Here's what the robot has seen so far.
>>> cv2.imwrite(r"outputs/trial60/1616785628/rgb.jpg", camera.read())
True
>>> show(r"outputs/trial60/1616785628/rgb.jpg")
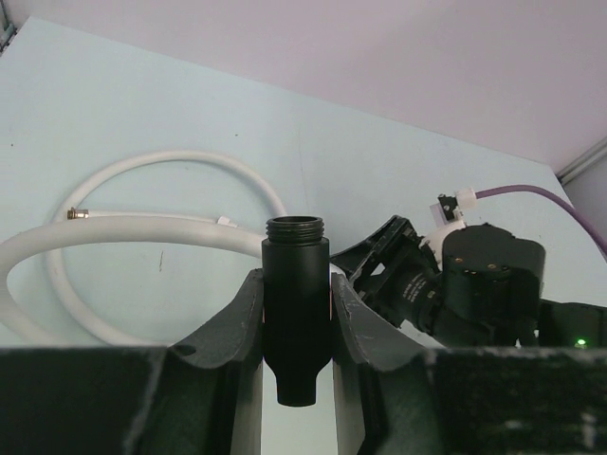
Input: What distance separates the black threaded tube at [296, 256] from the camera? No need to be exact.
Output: 13 centimeters
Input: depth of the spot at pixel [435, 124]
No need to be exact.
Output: 80 centimeters
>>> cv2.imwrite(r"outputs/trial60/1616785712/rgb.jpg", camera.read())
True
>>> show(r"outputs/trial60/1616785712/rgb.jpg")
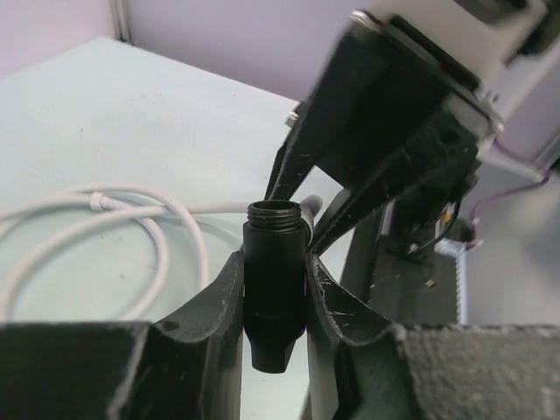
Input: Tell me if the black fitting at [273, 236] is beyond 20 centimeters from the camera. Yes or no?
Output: no
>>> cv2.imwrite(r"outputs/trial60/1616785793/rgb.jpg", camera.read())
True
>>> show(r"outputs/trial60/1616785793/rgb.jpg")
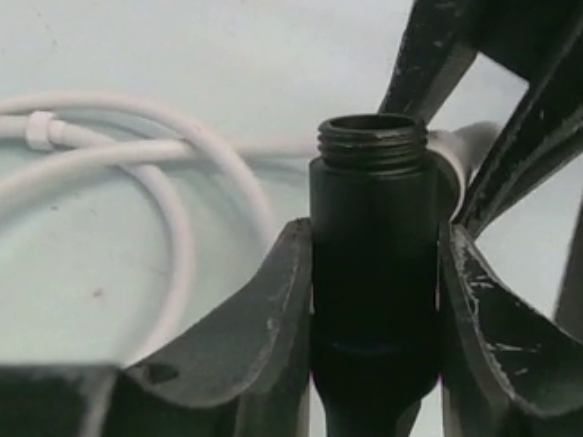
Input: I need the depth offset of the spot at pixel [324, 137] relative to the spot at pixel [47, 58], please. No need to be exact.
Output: -40 centimeters
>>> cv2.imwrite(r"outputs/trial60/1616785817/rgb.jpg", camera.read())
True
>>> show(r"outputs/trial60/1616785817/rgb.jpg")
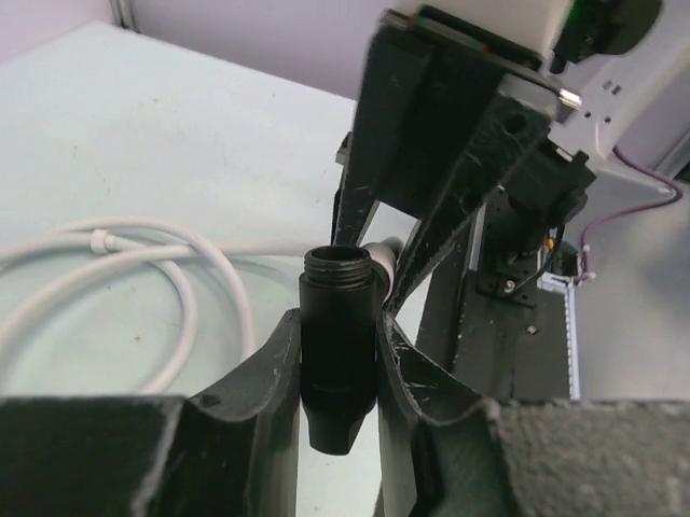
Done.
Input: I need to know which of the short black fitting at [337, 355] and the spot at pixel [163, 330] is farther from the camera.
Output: the spot at pixel [163, 330]
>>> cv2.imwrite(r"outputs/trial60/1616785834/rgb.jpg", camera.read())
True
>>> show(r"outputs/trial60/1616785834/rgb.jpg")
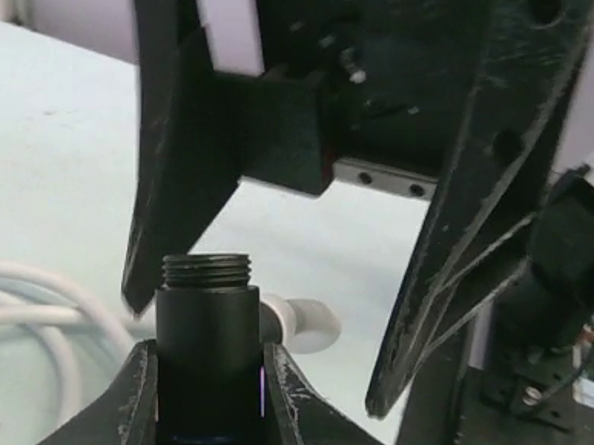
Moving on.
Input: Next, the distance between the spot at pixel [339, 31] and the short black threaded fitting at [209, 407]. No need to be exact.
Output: 14 centimeters
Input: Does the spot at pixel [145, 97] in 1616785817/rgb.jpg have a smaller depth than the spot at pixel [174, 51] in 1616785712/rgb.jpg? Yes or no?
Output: yes
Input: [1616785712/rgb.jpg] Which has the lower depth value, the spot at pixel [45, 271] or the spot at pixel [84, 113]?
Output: the spot at pixel [45, 271]
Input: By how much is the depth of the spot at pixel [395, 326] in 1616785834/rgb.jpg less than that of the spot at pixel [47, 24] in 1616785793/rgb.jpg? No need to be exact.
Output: 37 centimeters
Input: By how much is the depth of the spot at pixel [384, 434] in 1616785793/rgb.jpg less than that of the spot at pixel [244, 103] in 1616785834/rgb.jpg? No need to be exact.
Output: 10 centimeters
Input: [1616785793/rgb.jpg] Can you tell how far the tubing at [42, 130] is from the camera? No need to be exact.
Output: 47 centimeters
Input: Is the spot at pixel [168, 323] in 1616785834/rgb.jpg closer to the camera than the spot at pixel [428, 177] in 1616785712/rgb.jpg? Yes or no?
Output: yes
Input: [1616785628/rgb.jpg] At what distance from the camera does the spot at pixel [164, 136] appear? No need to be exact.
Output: 50 centimeters
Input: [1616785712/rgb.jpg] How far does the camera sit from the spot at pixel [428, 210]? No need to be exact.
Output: 52 centimeters
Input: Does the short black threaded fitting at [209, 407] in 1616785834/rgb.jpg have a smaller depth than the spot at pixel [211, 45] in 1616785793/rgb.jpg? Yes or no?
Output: yes
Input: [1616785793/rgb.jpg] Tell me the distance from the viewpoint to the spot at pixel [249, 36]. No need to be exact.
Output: 55 centimeters
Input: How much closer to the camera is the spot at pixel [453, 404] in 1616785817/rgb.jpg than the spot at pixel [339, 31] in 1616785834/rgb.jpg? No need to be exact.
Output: 14 centimeters
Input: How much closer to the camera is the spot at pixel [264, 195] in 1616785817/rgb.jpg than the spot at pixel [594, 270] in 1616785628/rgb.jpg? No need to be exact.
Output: 18 centimeters
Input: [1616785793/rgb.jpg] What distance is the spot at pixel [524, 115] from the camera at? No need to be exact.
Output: 17 centimeters
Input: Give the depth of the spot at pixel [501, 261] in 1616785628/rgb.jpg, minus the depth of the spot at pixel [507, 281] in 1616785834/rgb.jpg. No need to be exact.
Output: 5 centimeters
